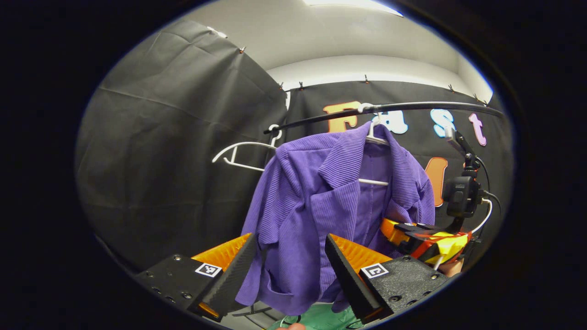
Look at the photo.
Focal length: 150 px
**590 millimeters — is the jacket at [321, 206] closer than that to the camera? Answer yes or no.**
yes

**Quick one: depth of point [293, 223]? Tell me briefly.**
Depth: 248 millimeters.

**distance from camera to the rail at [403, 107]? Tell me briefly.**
The depth is 219 millimeters.

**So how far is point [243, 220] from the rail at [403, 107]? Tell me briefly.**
Estimated: 823 millimeters.

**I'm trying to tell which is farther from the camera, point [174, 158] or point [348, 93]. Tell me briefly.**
I'd go with point [348, 93].

